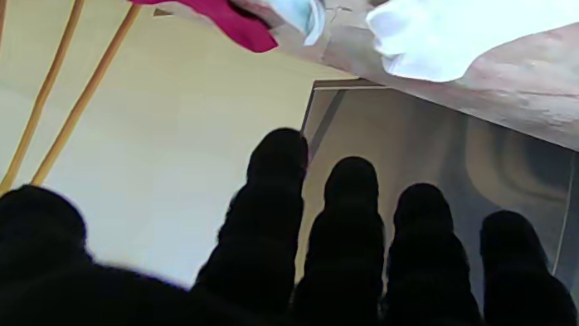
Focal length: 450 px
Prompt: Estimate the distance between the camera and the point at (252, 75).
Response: 55.5 centimeters

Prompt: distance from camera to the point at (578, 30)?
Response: 23.4 centimeters

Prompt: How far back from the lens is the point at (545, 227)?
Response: 51.6 centimeters

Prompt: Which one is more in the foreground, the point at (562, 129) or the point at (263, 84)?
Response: the point at (562, 129)

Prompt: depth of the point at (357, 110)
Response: 53.7 centimeters

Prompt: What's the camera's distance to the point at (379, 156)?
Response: 53.4 centimeters

